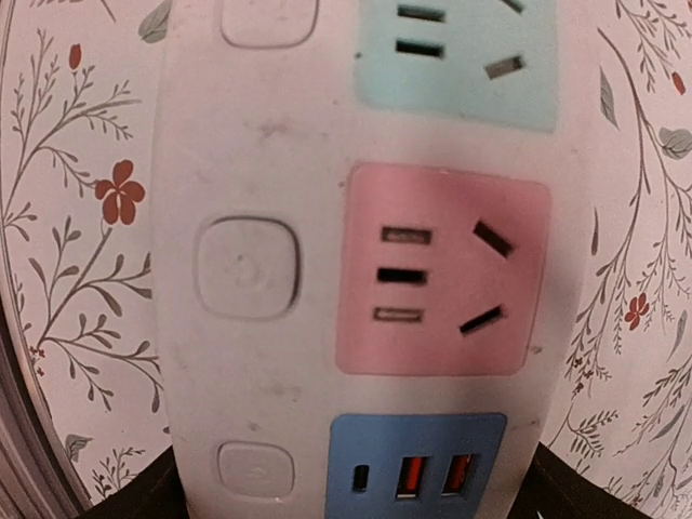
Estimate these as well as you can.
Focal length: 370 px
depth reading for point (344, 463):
6.1 cm
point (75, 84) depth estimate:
8.4 cm
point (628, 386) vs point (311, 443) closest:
point (311, 443)
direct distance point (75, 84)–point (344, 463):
12.7 cm
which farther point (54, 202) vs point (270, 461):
point (54, 202)
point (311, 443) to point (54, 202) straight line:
10.8 cm
